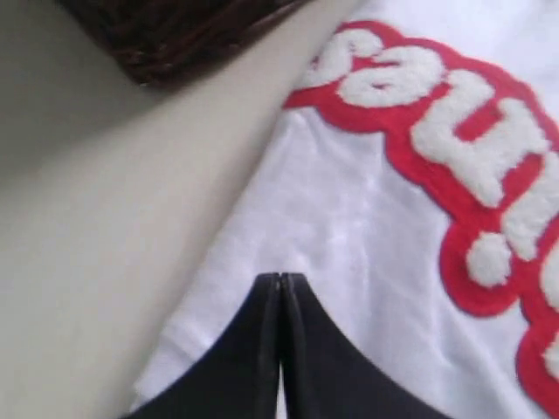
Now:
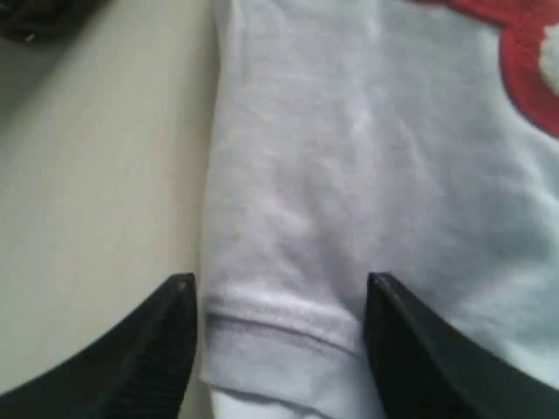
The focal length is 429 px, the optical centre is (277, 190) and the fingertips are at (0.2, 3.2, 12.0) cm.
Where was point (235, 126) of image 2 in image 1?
[250, 207]
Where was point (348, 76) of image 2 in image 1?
[340, 205]
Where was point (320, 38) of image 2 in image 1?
[332, 173]
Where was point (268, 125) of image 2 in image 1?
[272, 216]
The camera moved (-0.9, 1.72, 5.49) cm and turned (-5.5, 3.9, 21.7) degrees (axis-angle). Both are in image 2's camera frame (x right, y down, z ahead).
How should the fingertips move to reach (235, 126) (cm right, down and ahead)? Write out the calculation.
In image 1: (250, 207)
Lens distortion: small
Without the rotation = (250, 207) rotated by (5.5, -3.9, -21.7) degrees = (222, 181)
Disparity in y = 181 - 126 = 55 px
Pixels from centre = 181 - 190 = -9 px
Depth = (focal length * move down - pixels from centre * move ahead) / disparity = (429 * 1.72 - (-9) * 5.49) / 55 = (737.88 - (-49.41)) / 55 = 787.29 / 55 = 14.3 cm
Right of the camera = (x - centre x) * depth / focal length = (235 - 277) * 14.3 / 429 = -1.4 cm
Down from the camera = (y - centre y) * depth / focal length = (126 - 190) * 14.3 / 429 = -2.1 cm
Offset = (right, down, depth) - fingertips = (-1.4, -2.1, 14.3) - (0.2, 3.2, 12.0) = (-1.6, -5.3, 2.3) cm
Between the fingers? no
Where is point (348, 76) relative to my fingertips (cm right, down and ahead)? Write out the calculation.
In image 1: (340, 205)
Lens distortion: small
Without the rotation = (340, 205) rotated by (5.5, -3.9, -21.7) degrees = (305, 146)
Disparity in y = 146 - 76 = 70 px
Pixels from centre = 146 - 190 = -44 px
Depth = (focal length * move down - pixels from centre * move ahead) / disparity = (429 * 1.72 - (-44) * 5.49) / 70 = (737.88 - (-241.56)) / 70 = 979.44 / 70 = 14.0 cm
Right of the camera = (x - centre x) * depth / focal length = (348 - 277) * 14.0 / 429 = 2.3 cm
Down from the camera = (y - centre y) * depth / focal length = (76 - 190) * 14.0 / 429 = -3.7 cm
Offset = (right, down, depth) - fingertips = (2.3, -3.7, 14.0) - (0.2, 3.2, 12.0) = (2.1, -6.9, 2.0) cm
Between the fingers? no
